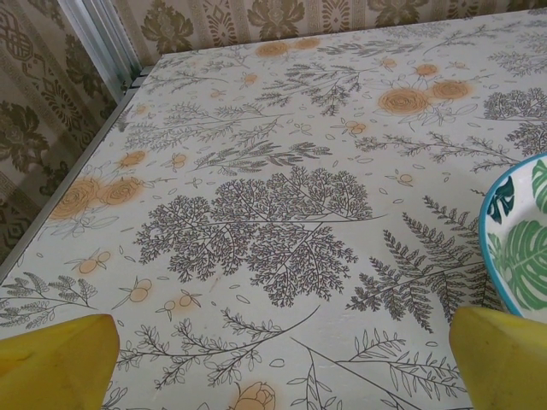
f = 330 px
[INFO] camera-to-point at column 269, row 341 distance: 165 mm.
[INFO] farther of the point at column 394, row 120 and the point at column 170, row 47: The point at column 170, row 47.
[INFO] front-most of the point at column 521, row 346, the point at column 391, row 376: The point at column 521, row 346.
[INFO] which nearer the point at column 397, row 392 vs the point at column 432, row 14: The point at column 397, row 392.
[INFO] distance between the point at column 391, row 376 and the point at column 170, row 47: 457 mm.
